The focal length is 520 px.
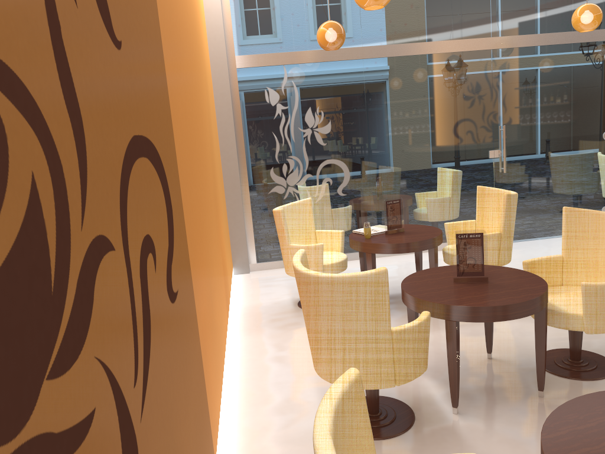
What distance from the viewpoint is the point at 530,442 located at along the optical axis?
9.02 ft

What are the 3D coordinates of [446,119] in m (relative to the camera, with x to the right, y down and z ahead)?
(1.83, -1.36, 6.63)

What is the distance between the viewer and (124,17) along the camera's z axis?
1533 millimetres

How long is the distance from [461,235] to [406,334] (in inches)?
34.6

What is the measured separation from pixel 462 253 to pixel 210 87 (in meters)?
3.48

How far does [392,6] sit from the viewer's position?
6.32 metres

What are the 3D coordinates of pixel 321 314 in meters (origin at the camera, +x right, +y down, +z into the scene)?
(0.10, 0.45, 2.73)

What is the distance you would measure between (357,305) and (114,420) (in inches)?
66.5

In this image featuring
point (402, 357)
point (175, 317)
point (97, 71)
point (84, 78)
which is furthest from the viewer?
point (402, 357)

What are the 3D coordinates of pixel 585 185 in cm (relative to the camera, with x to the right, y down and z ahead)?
(377, -55, 698)

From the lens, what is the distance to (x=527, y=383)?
3344mm

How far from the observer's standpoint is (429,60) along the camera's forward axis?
21.2 feet

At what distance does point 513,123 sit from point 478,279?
13.6 ft

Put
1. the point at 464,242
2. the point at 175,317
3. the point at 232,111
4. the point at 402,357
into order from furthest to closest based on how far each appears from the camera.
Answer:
the point at 232,111
the point at 464,242
the point at 402,357
the point at 175,317

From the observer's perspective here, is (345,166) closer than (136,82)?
No

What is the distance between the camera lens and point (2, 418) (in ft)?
2.00

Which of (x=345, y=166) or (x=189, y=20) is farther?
(x=345, y=166)

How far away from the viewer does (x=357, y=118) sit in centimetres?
650

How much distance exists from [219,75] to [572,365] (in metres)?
4.69

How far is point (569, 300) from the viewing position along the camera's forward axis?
344 centimetres

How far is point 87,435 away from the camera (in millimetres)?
882

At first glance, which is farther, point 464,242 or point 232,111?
point 232,111

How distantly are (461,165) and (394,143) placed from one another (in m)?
0.94
